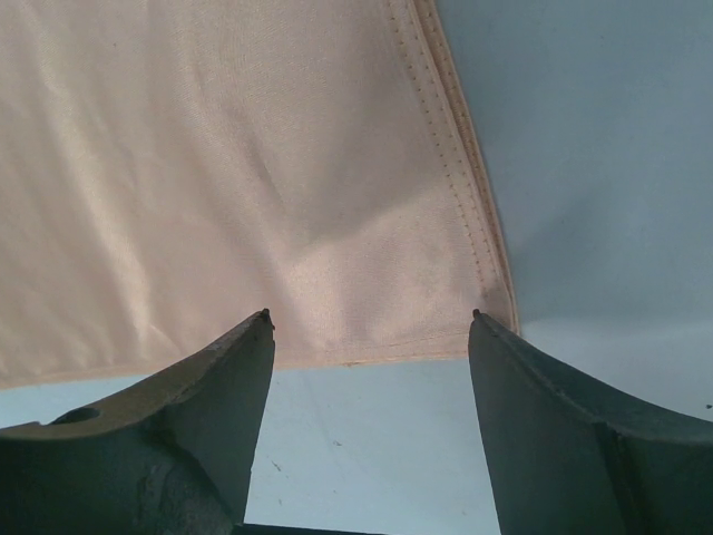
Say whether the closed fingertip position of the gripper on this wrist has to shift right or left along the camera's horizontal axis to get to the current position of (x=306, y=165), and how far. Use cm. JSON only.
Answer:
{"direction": "left", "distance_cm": 1.9}

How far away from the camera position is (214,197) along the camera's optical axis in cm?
17.3

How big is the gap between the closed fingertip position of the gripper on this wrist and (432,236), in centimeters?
3.3

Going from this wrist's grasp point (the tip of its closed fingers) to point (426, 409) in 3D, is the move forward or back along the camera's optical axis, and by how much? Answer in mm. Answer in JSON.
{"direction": "forward", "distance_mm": 39}

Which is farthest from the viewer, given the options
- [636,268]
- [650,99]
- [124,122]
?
[124,122]

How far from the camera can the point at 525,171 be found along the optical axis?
0.398 ft

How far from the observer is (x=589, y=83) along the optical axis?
105mm

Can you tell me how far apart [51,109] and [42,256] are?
9.4cm

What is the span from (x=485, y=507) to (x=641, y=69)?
0.18 meters

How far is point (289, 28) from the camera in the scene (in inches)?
5.03

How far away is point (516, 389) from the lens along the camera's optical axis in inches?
3.91

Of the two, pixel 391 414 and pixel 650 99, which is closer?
pixel 650 99

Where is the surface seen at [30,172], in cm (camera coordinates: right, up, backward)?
(-14.1, 4.1, -21.2)

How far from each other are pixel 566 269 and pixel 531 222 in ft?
0.06

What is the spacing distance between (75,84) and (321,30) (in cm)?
10.1

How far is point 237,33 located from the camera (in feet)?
0.44

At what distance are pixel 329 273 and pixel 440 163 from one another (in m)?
0.06

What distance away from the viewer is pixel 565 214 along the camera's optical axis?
12.3 centimetres

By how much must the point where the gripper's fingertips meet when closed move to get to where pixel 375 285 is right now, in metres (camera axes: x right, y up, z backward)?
(0.002, 0.011, -0.014)

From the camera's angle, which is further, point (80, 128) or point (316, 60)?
point (80, 128)

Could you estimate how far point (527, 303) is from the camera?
142mm

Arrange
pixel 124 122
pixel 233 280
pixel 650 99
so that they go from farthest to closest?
1. pixel 233 280
2. pixel 124 122
3. pixel 650 99

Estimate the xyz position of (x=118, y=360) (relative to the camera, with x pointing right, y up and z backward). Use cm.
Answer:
(-13.4, -5.3, -27.6)

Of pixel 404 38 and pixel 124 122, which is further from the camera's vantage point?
pixel 124 122

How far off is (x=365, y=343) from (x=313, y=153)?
75mm

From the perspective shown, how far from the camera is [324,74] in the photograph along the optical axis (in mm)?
130

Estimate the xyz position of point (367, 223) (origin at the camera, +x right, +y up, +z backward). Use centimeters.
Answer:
(0.3, 1.4, -15.1)
